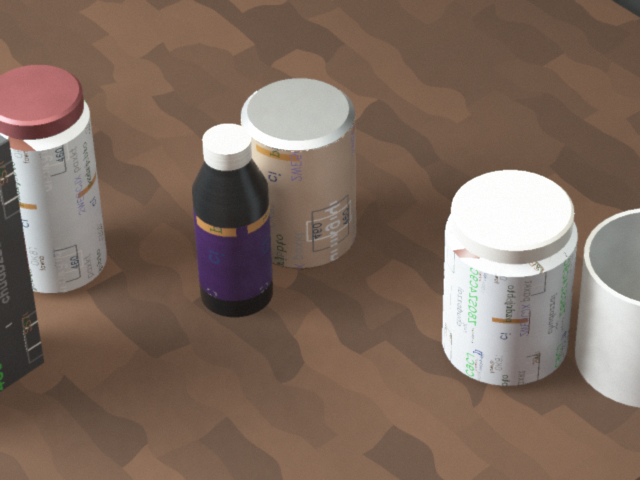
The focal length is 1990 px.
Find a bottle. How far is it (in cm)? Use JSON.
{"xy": [232, 225], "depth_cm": 124.5}
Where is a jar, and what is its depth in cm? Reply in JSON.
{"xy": [509, 277], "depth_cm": 117.8}
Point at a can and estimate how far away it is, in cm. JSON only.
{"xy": [305, 168], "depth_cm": 126.8}
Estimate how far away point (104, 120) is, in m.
1.46
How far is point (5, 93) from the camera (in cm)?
124.1
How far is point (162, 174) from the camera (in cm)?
140.8
